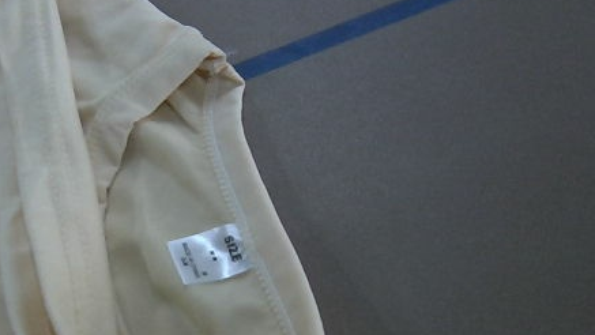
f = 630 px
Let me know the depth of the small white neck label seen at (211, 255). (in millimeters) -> 221 mm
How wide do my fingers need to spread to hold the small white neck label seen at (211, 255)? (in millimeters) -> 25 mm
